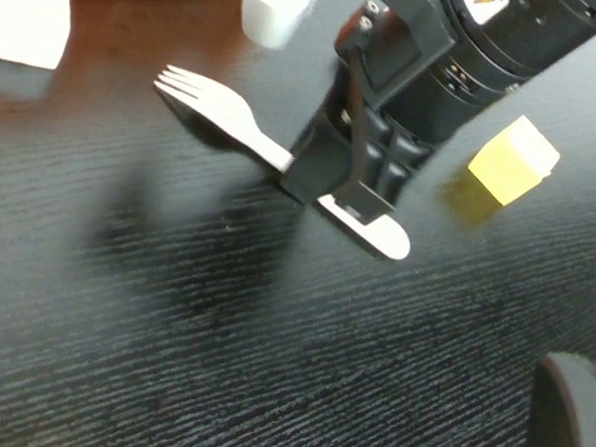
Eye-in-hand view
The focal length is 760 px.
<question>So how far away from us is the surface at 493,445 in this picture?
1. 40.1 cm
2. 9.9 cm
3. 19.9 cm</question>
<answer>1</answer>
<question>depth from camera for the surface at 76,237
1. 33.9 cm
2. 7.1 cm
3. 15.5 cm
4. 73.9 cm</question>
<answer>1</answer>
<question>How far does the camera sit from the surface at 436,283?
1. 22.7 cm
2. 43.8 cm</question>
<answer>2</answer>
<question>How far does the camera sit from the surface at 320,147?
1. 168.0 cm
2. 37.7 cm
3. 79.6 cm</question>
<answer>2</answer>
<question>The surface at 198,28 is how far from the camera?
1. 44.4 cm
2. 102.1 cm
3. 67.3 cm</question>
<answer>1</answer>
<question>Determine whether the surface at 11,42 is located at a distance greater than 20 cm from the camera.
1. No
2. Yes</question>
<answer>2</answer>
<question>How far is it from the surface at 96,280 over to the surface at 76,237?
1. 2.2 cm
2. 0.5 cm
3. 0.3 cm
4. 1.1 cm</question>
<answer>1</answer>
